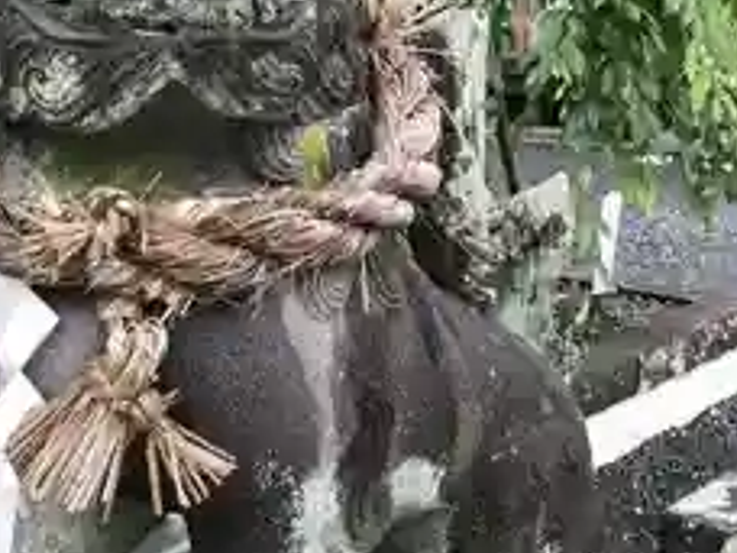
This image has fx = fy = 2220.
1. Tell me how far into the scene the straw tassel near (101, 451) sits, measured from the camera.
1.46 m
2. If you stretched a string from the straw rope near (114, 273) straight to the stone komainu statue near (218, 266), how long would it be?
0.07 m
